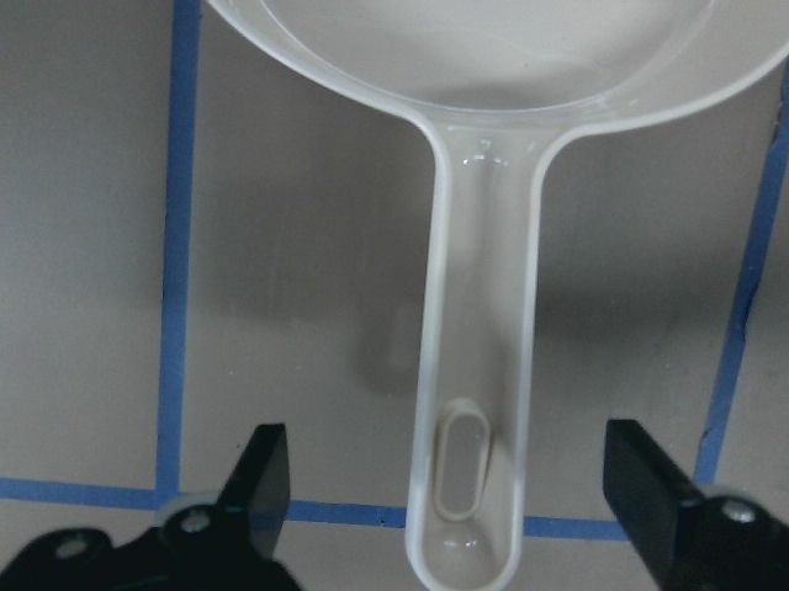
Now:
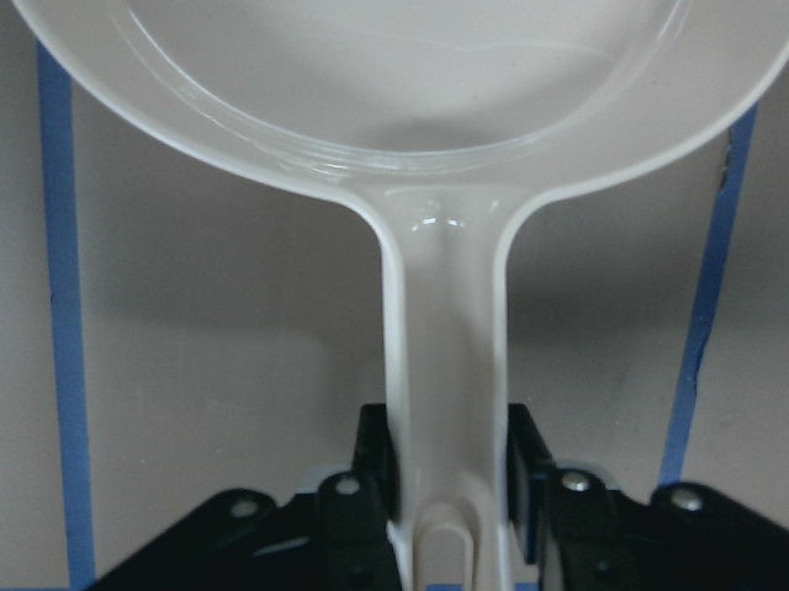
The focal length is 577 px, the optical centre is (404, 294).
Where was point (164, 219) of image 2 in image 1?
[266, 151]
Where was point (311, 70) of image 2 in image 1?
[403, 20]
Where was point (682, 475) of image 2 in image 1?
[728, 423]
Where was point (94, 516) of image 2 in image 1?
[183, 423]
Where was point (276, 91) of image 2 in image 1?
[372, 38]
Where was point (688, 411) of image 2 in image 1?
[736, 359]
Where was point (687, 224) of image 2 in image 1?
[738, 177]
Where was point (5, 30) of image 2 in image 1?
out of view
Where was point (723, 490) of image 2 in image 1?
[769, 441]
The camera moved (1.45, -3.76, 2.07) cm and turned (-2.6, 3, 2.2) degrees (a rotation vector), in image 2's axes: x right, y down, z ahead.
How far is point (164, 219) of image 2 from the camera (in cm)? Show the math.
In image 1: (266, 151)
Lens distortion: small
Corrected for the turn = (266, 151) rotated by (2.6, -3, -2.2) degrees = (226, 127)
Disparity in y = 127 - 219 = -92 px
Pixels from centre = 127 - 294 = -167 px
Depth = (focal length * move down - pixels from centre * move ahead) / disparity = (577 * (-3.76) - (-167) * 2.07) / (-92) = (-2169.52 - (-345.69)) / (-92) = -1823.83 / (-92) = 19.8 cm
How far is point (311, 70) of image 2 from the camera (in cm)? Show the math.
In image 1: (403, 20)
Lens distortion: small
Corrected for the turn = (403, 20) rotated by (2.6, -3, -2.2) degrees = (361, -13)
Disparity in y = -13 - 70 = -83 px
Pixels from centre = -13 - 294 = -307 px
Depth = (focal length * move down - pixels from centre * move ahead) / disparity = (577 * (-3.76) - (-307) * 2.07) / (-83) = (-2169.52 - (-635.49)) / (-83) = -1534.03 / (-83) = 18.5 cm
